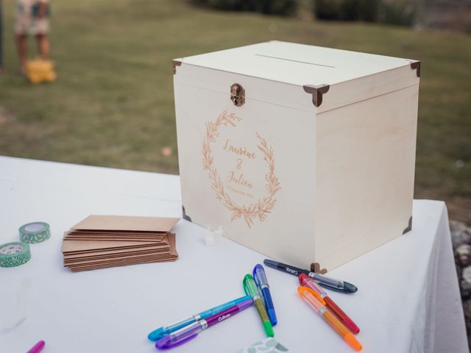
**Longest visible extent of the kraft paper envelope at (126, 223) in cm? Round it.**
15

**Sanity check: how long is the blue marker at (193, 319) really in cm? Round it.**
14

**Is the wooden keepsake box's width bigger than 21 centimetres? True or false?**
True

